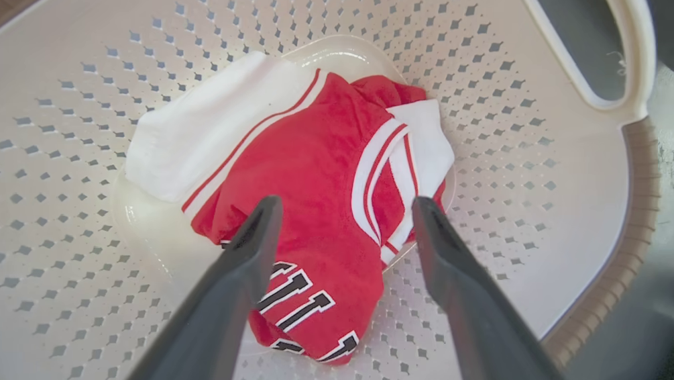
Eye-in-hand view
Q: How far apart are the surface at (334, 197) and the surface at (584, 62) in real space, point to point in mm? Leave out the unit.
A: 320
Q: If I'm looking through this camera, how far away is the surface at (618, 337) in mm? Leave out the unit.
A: 314
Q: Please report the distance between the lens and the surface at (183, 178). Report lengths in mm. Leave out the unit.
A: 224
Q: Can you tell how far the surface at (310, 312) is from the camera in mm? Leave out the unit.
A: 182
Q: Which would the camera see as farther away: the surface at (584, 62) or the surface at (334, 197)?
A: surface at (584, 62)
